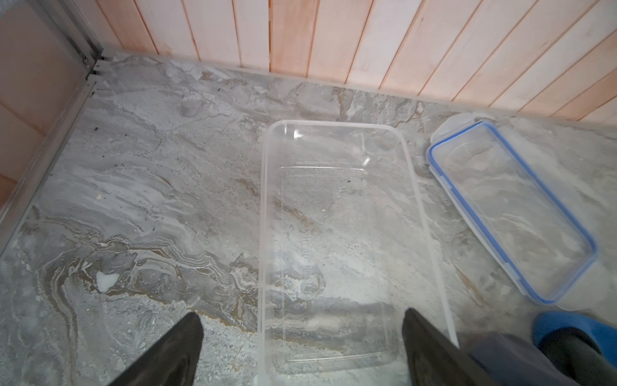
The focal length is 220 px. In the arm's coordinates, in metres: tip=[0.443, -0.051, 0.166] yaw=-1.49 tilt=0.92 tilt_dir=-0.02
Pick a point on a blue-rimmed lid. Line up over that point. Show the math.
Blue-rimmed lid: at (530, 231)
Where the gripper would land: (285, 312)
Gap right in the image: about 0.341 m
Gap up in the image: about 0.092 m
Image right, in the arm's axes = (cos(yaw), sin(yaw)) = (cos(-1.49), sin(-1.49)) = (0.081, -0.997)
Image up, in the arm's axes = (-sin(yaw), cos(yaw)) = (0.997, 0.081)
Move = gap right * image right + gap up * image up = 0.341 * (0.081, -0.997) + 0.092 * (0.997, 0.081) = (0.119, -0.333) m
Target = tip + move = (0.443, -0.051) + (0.119, -0.333) = (0.562, -0.384) m
Length of the move = sqrt(0.119^2 + (-0.333)^2) = 0.354 m
Lined up to begin with (within 0.02 m)? 0.354 >= 0.02, so no
